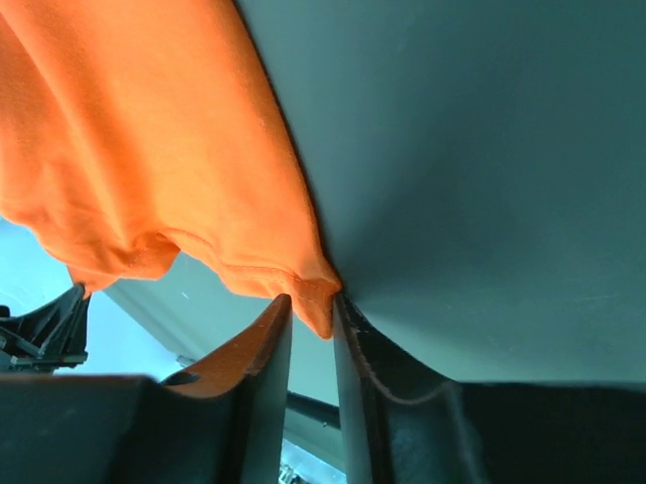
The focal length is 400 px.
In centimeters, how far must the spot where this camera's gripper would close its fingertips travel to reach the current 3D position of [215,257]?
4.9

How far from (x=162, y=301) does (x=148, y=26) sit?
355 millimetres

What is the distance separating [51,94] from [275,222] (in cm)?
9.0

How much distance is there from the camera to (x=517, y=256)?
8.5cm

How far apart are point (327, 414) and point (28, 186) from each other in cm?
26.4

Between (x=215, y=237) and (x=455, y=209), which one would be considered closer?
(x=455, y=209)

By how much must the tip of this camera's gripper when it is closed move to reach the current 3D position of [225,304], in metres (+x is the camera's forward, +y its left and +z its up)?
(0.109, 0.060, -0.018)

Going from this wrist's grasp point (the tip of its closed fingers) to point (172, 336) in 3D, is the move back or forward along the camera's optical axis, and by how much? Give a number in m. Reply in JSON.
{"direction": "forward", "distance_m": 0.430}

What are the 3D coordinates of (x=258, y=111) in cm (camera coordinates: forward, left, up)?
(9.5, 1.5, 3.2)

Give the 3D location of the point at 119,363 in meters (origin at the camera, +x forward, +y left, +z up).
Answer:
(0.832, 0.431, -0.251)

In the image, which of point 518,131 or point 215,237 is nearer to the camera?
point 518,131

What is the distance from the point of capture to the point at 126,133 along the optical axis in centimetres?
13.8

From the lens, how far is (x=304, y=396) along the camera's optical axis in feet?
1.100

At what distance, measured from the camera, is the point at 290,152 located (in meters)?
0.102

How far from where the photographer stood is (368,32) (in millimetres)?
67

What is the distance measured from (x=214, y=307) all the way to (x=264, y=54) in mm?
226

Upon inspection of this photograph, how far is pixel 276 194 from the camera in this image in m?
0.115

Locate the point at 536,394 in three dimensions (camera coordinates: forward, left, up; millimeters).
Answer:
(33, -18, -13)

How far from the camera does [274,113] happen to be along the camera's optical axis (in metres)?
0.095

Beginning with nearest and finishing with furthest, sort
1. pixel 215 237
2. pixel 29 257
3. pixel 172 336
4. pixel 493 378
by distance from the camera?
pixel 493 378 < pixel 215 237 < pixel 172 336 < pixel 29 257

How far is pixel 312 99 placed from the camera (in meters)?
0.085

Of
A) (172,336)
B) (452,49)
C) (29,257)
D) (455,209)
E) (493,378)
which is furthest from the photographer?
(29,257)

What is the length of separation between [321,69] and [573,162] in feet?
0.160

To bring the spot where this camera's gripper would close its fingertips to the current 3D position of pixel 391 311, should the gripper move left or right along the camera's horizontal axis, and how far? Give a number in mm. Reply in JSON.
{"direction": "right", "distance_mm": 27}

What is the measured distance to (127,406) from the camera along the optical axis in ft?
0.105

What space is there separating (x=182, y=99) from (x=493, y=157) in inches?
3.29

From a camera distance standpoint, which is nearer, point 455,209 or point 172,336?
point 455,209
